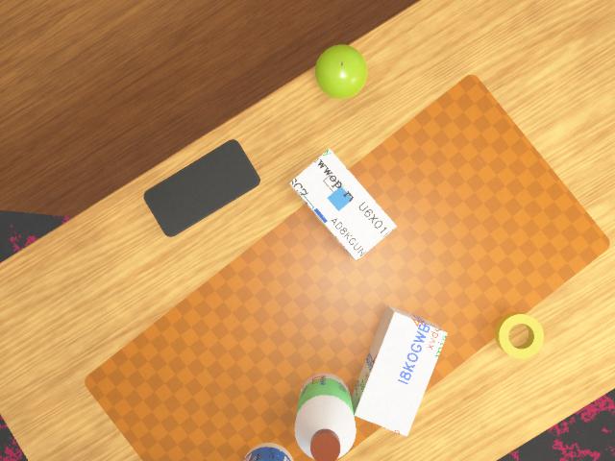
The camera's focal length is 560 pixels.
The range from the camera to the box at (x=397, y=370) is 65 centimeters.
The real-world distance between point (x=534, y=268) and the box at (x=397, y=370) is approximately 23 centimeters.
The phone at (x=202, y=188) lies at roughly 73 centimeters from the camera.
Point (x=302, y=418) is at a depth of 60 centimeters.
Along the camera's viewing axis, point (x=304, y=448) is 60 centimeters out.
The distance from the camera to point (x=394, y=427) is 65 centimeters.
The photo places point (x=144, y=163) at a depth of 132 centimeters.
